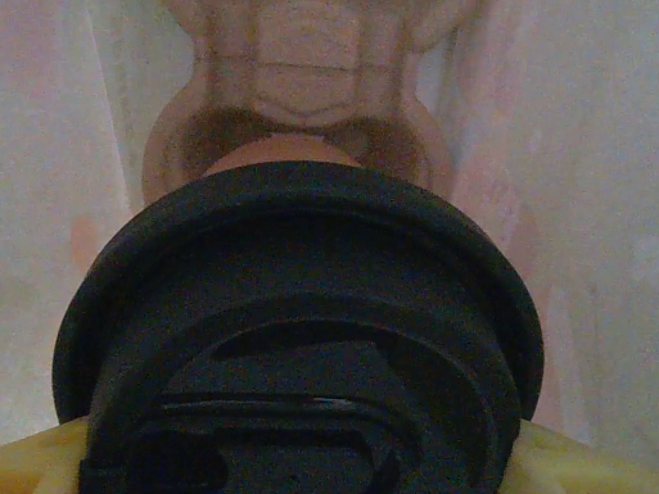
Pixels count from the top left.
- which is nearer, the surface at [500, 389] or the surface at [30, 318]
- The surface at [500, 389].
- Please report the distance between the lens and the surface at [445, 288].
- ~7.5 centimetres.
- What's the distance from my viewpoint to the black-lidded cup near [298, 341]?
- ~6.8 centimetres.
